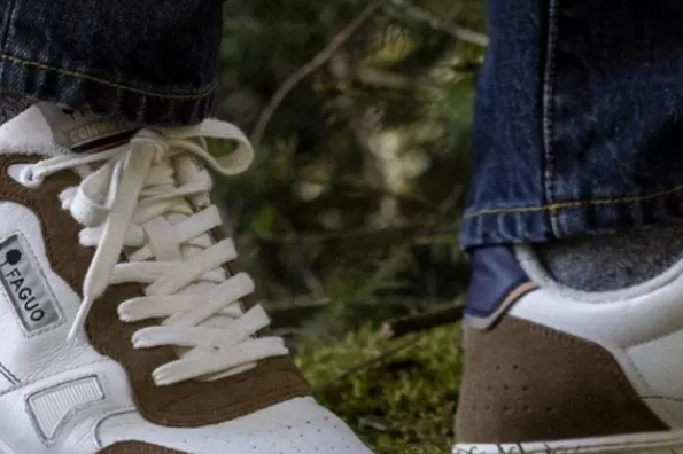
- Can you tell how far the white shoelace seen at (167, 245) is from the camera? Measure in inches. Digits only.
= 39.9
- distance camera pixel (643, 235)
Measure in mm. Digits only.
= 1104
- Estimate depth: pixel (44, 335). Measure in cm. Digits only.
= 100.0
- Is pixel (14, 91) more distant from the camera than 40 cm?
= yes
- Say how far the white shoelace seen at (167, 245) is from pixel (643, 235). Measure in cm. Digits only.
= 18.9
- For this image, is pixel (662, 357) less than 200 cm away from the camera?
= yes
